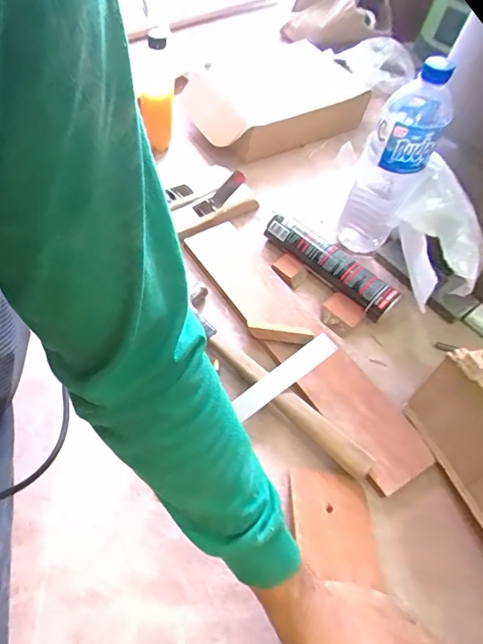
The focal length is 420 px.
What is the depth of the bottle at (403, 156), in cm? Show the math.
Endpoints: (446, 59), (344, 248)
Actual size ≈ 27.6 cm
Size in the image = sqrt((446 - 344)^2 + (248 - 59)^2) = 215 px
Depth = focal length * actual size / size in the image = 420 * 27.6 / 215 = 53.9 cm
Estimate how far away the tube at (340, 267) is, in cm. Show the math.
Endpoints: (270, 219), (390, 308)
Actual size ≈ 21.2 cm
Size in the image = sqrt((390 - 270)^2 + (308 - 219)^2) = 149 px
Depth = focal length * actual size / size in the image = 420 * 21.2 / 149 = 59.8 cm
